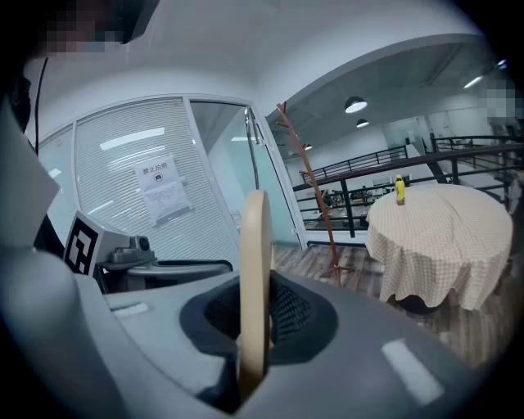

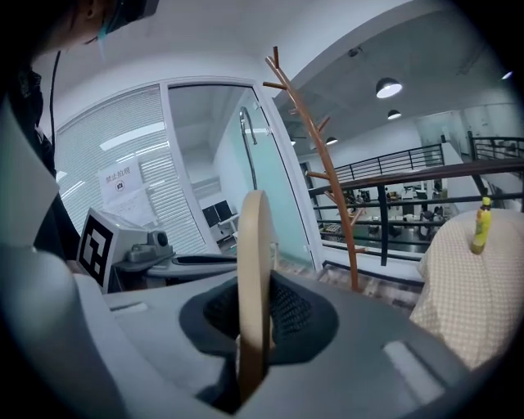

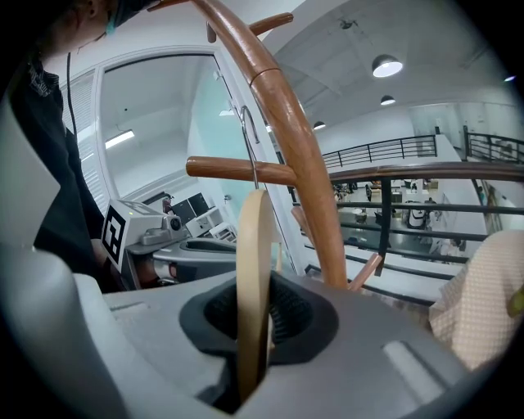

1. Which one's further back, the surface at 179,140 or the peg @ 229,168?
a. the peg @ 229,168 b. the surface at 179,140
b
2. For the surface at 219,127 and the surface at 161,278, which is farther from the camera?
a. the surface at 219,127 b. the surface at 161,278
a
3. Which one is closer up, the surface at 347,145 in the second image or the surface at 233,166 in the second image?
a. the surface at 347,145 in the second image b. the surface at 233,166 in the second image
b
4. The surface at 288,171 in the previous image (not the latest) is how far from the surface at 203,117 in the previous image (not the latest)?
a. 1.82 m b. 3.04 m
b
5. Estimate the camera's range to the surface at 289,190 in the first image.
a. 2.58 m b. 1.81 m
b
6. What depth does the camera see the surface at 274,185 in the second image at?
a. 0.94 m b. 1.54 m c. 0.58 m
b
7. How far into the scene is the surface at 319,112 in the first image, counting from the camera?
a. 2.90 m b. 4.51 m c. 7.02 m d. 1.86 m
b
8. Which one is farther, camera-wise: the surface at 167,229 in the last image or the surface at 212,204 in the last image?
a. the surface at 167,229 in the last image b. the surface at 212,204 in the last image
b
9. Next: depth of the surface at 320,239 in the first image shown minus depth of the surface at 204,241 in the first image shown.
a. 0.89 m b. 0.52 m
a
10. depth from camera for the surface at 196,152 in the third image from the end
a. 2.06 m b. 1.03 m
b
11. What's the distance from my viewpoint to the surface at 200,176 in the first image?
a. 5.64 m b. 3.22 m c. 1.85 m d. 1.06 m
d
